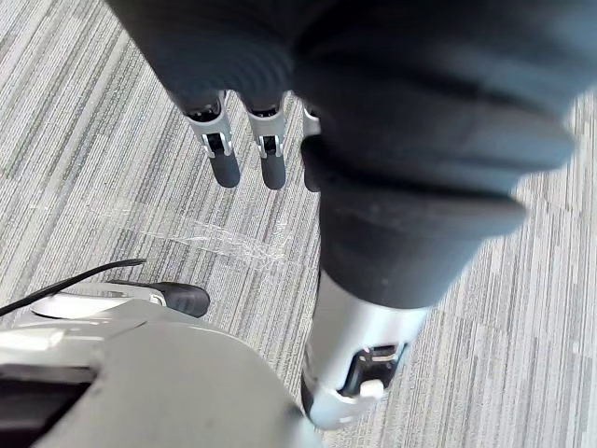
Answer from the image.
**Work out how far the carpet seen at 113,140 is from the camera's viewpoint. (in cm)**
About 53.7 centimetres from the camera.

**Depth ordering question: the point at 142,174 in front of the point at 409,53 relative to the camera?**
No.

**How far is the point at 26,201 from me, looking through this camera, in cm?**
48.2 centimetres or so.

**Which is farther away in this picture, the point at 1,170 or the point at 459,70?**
The point at 1,170, by depth.

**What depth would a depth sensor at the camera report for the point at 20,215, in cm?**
It's 47.8 centimetres away.

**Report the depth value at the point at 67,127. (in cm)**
Looks like 51.4 centimetres.

